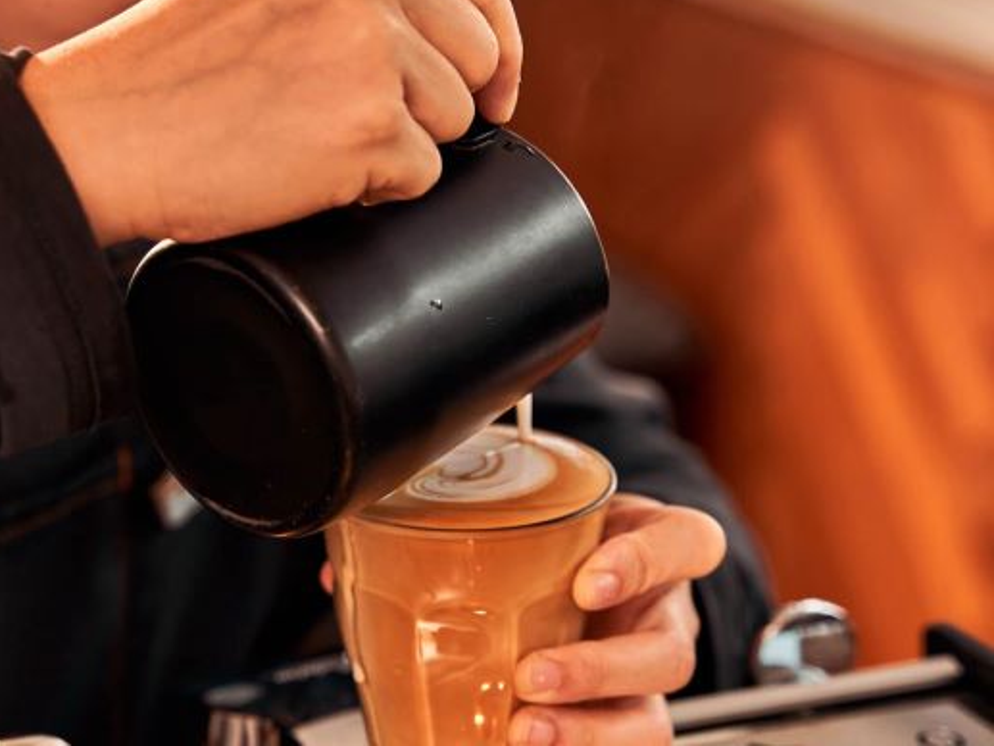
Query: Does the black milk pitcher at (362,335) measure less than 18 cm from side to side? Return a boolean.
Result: true
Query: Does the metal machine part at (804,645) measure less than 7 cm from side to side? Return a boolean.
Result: true
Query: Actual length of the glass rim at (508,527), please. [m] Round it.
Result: 0.08 m
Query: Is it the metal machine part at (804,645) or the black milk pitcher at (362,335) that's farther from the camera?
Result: the metal machine part
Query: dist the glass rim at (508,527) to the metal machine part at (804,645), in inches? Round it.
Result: 8 in
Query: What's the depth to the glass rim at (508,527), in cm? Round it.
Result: 69 cm
